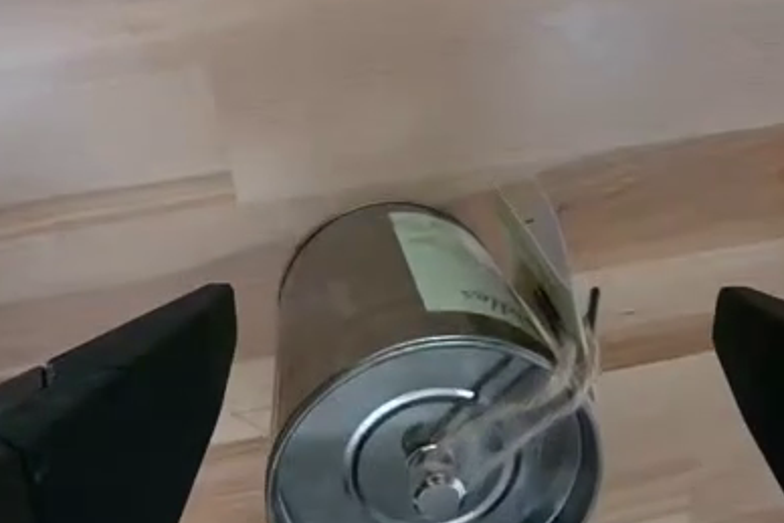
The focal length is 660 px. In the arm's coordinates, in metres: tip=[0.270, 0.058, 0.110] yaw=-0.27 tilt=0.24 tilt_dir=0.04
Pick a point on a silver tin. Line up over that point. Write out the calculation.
Silver tin: pixel (388, 360)
Going straight down, the gripper lands at: (363, 171)
Gap right in the picture ≈ -0.010 m (measured parallel to the ground, though from here the point appears right of the landing spot)
Gap up in the picture ≈ -0.018 m
Picture right, in the arm's axes = (cos(yaw), sin(yaw)) = (cos(-0.27), sin(-0.27)) = (0.964, -0.267)
Picture up, in the arm's axes = (-sin(yaw), cos(yaw)) = (0.267, 0.964)
Move = gap right × picture right + gap up × picture up = -0.010 × (0.964, -0.267) + (-0.018) × (0.267, 0.964) = (-0.014, -0.015) m
Target = tip + move = (0.270, 0.058) + (-0.014, -0.015) = (0.256, 0.043) m
Distance to move = √((-0.014)² + (-0.015)²) = 0.021 m
Lined up already (within 0.02 m)? 0.021 ≥ 0.02, so no
